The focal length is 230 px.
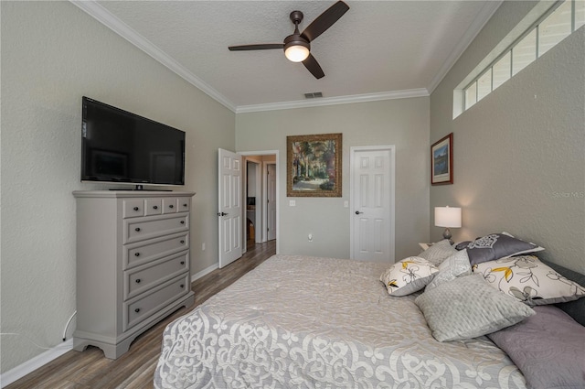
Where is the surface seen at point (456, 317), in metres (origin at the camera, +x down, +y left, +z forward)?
(0.57, -0.76, 1.08)

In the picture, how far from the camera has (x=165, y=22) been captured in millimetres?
2215

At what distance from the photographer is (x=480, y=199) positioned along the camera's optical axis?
2.18 metres

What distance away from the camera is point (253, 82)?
3.43 metres

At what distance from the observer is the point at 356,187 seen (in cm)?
400

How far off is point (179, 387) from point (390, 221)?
3492 millimetres

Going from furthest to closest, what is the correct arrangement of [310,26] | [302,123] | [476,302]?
1. [302,123]
2. [310,26]
3. [476,302]

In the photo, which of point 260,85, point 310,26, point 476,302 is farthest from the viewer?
point 260,85

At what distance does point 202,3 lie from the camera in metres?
1.99

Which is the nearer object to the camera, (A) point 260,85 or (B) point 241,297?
(B) point 241,297

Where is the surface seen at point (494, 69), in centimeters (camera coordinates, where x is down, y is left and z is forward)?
(-116, -188, 215)

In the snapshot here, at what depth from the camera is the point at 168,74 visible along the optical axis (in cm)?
289

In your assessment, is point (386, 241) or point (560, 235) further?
point (386, 241)

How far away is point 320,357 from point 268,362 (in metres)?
0.27

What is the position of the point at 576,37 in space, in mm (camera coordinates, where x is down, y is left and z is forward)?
(-822, -1493, 1223)

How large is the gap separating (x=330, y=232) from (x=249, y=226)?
2.72 metres

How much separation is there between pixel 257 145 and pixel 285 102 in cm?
95

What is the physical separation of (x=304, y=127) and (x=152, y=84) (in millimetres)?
2384

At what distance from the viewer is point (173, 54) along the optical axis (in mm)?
2732

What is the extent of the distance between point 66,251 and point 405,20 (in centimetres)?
359

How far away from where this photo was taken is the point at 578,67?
1220mm

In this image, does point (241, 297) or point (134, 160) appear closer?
point (241, 297)

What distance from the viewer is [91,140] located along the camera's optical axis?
181 centimetres
